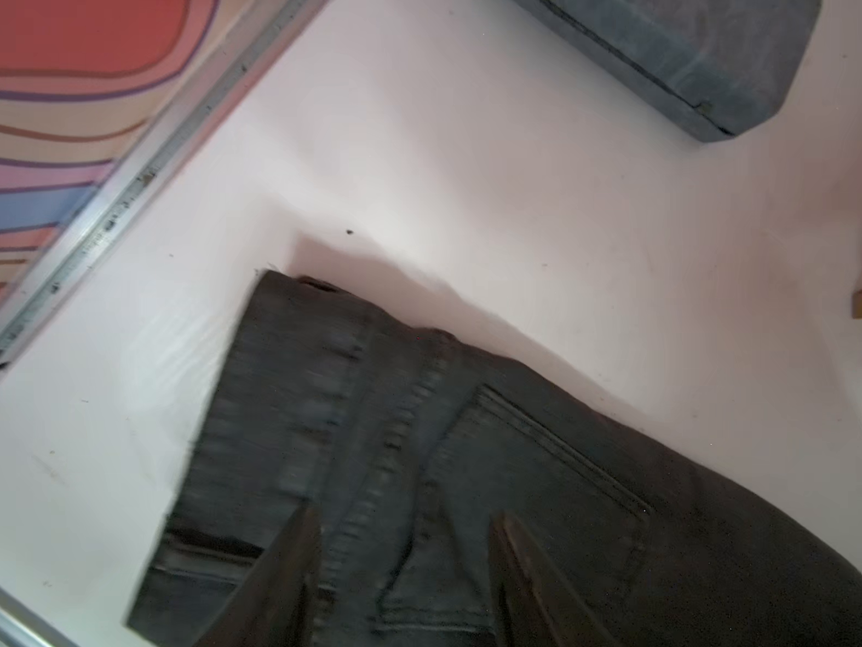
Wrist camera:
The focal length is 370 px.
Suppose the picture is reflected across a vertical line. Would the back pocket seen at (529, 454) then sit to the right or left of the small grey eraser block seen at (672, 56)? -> right
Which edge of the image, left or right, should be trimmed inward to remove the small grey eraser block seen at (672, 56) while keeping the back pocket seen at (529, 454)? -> right
